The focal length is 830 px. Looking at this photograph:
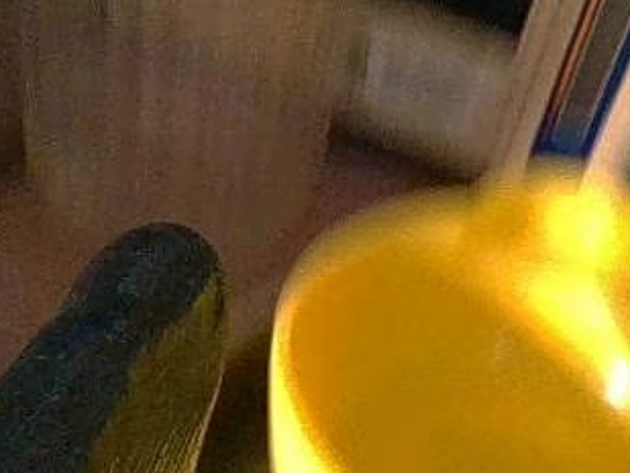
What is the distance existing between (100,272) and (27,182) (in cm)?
17.5

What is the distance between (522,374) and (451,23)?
11.1 centimetres

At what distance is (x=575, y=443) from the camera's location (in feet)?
0.58

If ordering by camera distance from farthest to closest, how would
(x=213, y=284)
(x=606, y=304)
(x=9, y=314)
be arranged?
(x=9, y=314) → (x=606, y=304) → (x=213, y=284)

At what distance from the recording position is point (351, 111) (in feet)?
0.90

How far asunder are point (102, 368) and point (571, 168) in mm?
206

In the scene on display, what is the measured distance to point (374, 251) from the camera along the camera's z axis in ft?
0.56

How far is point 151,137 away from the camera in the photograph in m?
0.23

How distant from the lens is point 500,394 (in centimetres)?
18.2

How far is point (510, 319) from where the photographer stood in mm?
189

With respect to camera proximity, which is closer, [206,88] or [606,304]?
[606,304]

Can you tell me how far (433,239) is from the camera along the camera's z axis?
18.2cm

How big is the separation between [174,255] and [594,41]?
0.17 m

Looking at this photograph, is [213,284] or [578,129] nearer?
[213,284]

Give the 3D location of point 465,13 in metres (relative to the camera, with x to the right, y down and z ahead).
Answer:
(0.044, -0.066, 0.237)

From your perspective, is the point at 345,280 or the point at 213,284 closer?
the point at 213,284

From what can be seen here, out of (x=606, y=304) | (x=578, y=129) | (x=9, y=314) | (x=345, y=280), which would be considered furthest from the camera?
(x=578, y=129)

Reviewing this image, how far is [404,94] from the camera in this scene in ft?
0.86

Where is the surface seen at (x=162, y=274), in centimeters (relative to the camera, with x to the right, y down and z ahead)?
(-1.5, 0.4, 8.8)

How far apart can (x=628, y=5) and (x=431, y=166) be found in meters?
0.09

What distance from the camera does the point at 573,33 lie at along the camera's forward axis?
227 mm

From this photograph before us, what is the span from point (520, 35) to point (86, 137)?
125 millimetres

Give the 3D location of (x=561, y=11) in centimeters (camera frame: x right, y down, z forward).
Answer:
(7.0, -6.4, 22.4)
